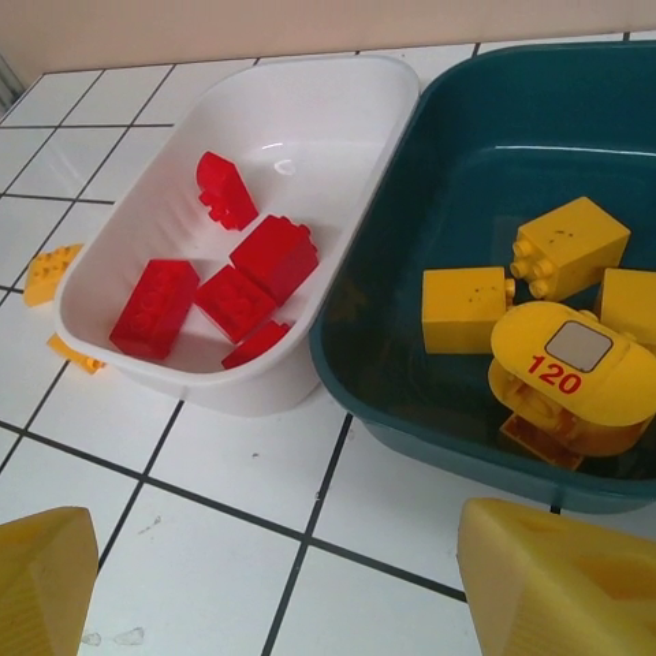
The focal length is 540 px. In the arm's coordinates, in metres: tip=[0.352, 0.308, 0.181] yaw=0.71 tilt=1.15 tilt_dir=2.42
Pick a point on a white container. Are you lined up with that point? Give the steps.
White container: at (309, 129)
Going straight down, the gripper lands: below the picture
Gap right in the picture: about -0.005 m
Gap up in the picture: about 0.332 m
Picture right, in the arm's axes = (cos(yaw), sin(yaw)) = (cos(0.71), sin(0.71)) = (0.758, 0.652)
Picture up, in the arm's axes = (-sin(yaw), cos(yaw)) = (-0.652, 0.758)
Move = gap right * picture right + gap up * picture up = -0.005 * (0.758, 0.652) + 0.332 * (-0.652, 0.758) = (-0.220, 0.248) m
Goal = tip + move = (0.352, 0.308) + (-0.220, 0.248) = (0.132, 0.556) m
Length of the move = sqrt((-0.220)^2 + 0.248^2) = 0.332 m
Lined up (within 0.02 m)? 0.332 >= 0.02, so no
